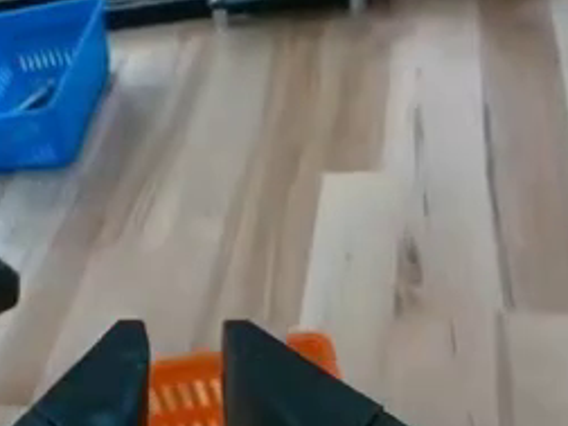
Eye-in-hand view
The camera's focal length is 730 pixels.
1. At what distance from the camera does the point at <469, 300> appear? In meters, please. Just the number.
0.371
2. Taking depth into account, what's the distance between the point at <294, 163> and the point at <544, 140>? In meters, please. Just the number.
0.137
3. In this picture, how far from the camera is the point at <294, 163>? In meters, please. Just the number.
0.465
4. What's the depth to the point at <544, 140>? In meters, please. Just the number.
0.443
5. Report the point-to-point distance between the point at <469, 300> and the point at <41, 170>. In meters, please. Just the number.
0.303
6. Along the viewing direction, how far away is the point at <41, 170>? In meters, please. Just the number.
0.509
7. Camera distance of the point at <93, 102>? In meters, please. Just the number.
0.545
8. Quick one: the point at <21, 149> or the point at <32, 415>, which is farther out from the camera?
point at <21, 149>
